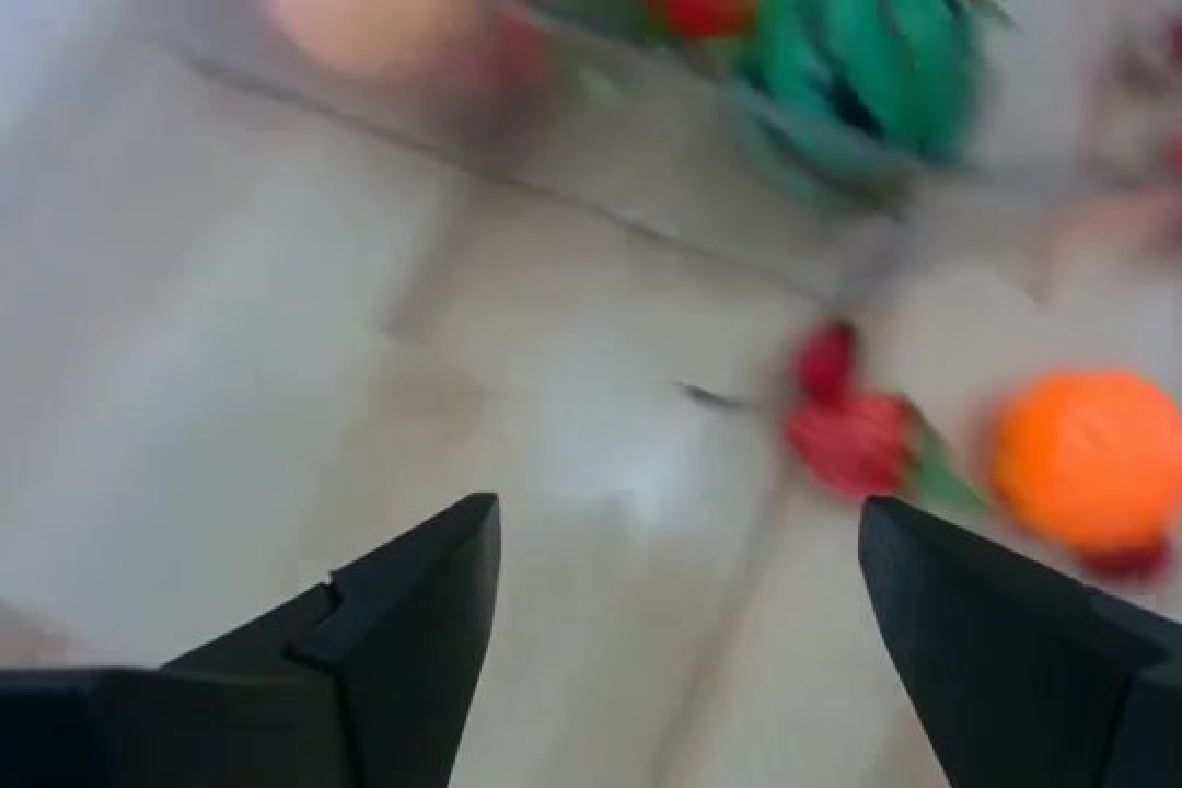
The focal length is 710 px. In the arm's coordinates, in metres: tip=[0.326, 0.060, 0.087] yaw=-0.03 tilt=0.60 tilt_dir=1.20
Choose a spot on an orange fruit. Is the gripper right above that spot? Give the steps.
Orange fruit: at (1097, 445)
Spot straight below the gripper: (590, 538)
Error right in the picture ≈ 0.129 m
Error up in the picture ≈ 0.024 m
Picture right, in the arm's axes = (cos(yaw), sin(yaw)) = (cos(-0.03), sin(-0.03)) = (1.000, -0.030)
Picture up, in the arm's axes = (-sin(yaw), cos(yaw)) = (0.030, 1.000)
Move = error right · picture right + error up · picture up = 0.129 · (1.000, -0.030) + 0.024 · (0.030, 1.000) = (0.130, 0.020) m
Target = tip + move = (0.326, 0.060) + (0.130, 0.020) = (0.456, 0.080) m
Distance to move = √(0.130² + 0.020²) = 0.132 m
Lined up (within 0.02 m)? 0.132 ≥ 0.02, so no
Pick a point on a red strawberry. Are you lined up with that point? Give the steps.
Red strawberry: at (848, 436)
Spot straight below the gripper: (590, 538)
Error right in the picture ≈ 0.066 m
Error up in the picture ≈ 0.027 m
Picture right, in the arm's axes = (cos(yaw), sin(yaw)) = (cos(-0.03), sin(-0.03)) = (1.000, -0.030)
Picture up, in the arm's axes = (-sin(yaw), cos(yaw)) = (0.030, 1.000)
Move = error right · picture right + error up · picture up = 0.066 · (1.000, -0.030) + 0.027 · (0.030, 1.000) = (0.067, 0.025) m
Target = tip + move = (0.326, 0.060) + (0.067, 0.025) = (0.393, 0.085) m
Distance to move = √(0.067² + 0.025²) = 0.072 m
Lined up (within 0.02 m)? 0.072 ≥ 0.02, so no
